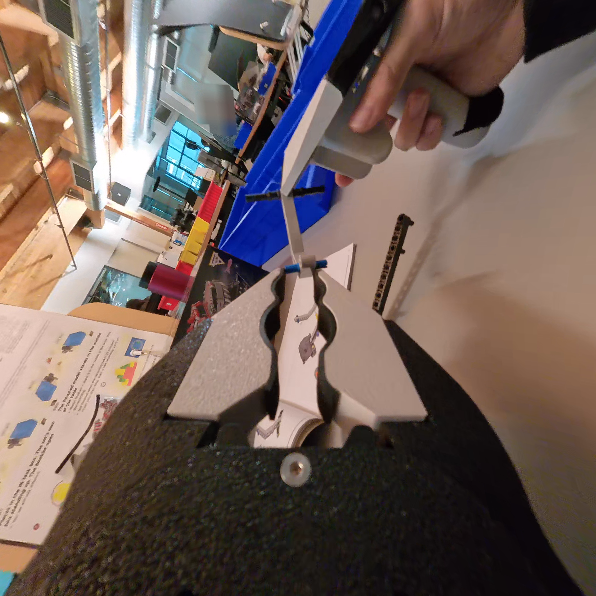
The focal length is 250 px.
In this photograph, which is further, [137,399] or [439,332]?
[439,332]

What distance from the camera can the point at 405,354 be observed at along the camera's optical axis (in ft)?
0.268

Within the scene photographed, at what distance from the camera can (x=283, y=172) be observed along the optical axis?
168 millimetres

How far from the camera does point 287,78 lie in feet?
11.039

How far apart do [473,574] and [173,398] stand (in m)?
0.069

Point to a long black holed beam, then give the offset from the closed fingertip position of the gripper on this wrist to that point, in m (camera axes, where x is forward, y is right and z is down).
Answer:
[391, 264], offset (0.052, 0.077, -0.013)

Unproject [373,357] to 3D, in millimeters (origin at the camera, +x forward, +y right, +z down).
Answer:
(80, 24, 19)

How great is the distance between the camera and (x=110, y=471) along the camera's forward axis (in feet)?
0.173

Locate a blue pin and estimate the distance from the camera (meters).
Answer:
[291,268], 0.141 meters

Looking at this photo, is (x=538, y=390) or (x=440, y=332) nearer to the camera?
(x=538, y=390)

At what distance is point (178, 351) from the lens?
0.268ft

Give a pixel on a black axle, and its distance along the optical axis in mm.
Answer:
(305, 192), 176 mm

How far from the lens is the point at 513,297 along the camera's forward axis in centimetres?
15.0

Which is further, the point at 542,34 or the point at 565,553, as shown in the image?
the point at 542,34

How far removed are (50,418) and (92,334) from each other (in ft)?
0.415

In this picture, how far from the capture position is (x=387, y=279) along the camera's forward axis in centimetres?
20.6

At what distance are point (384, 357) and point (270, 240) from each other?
17.38 inches

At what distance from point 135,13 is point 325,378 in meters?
6.872

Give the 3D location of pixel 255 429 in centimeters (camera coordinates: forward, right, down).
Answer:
(27.8, -4.7, 14.7)

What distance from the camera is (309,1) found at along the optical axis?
16.028 feet

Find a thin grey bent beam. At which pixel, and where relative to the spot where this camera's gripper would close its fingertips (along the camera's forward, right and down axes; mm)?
[293, 225], offset (16, -3, -34)
